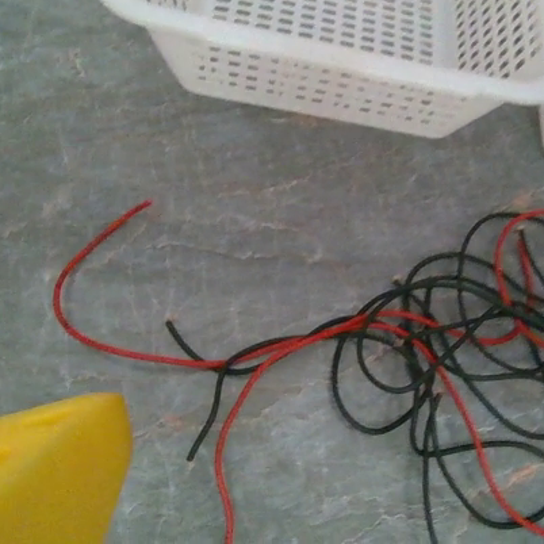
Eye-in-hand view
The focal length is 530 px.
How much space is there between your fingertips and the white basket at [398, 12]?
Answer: about 0.391 m
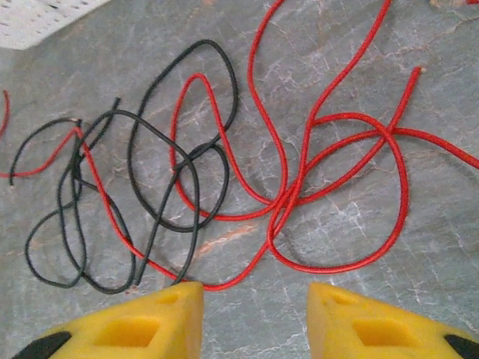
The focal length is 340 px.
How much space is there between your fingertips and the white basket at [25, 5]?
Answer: about 0.308 m
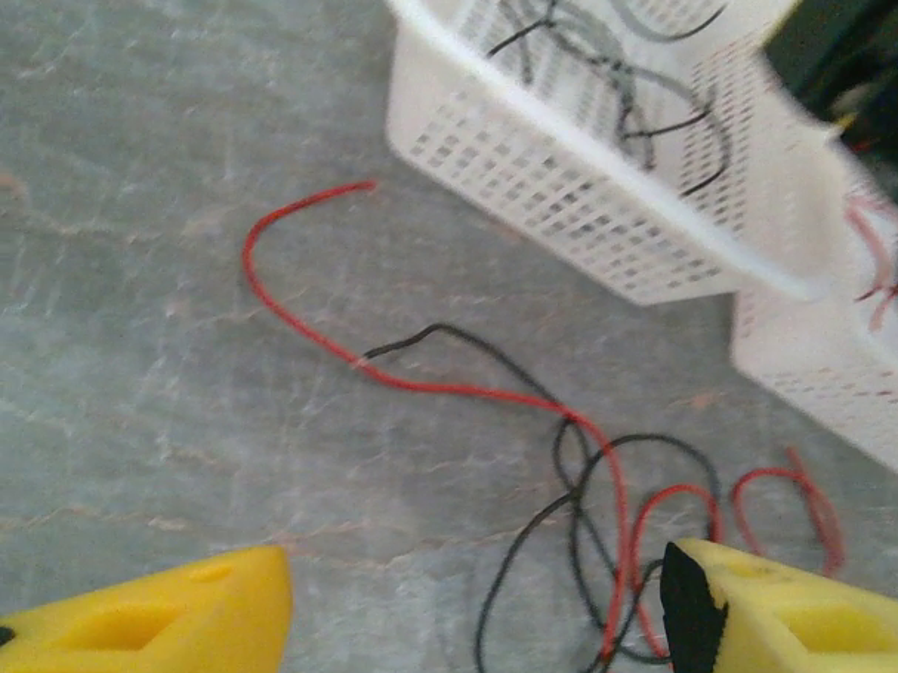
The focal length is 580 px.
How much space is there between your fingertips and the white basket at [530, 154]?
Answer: about 0.215 m
